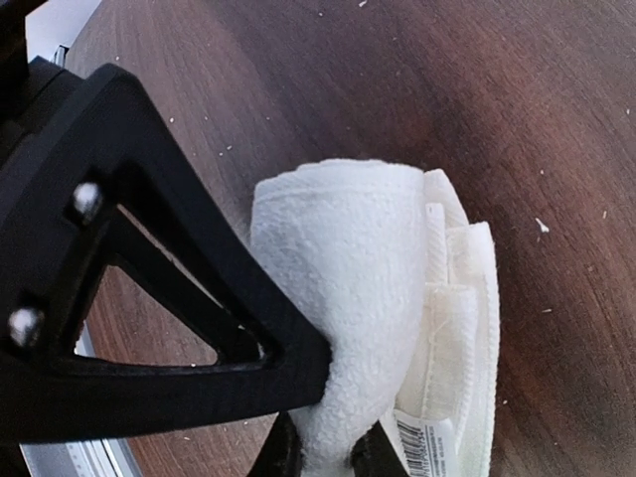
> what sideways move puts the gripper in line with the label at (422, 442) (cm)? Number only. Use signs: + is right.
3.2
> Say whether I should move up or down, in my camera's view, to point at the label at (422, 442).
down
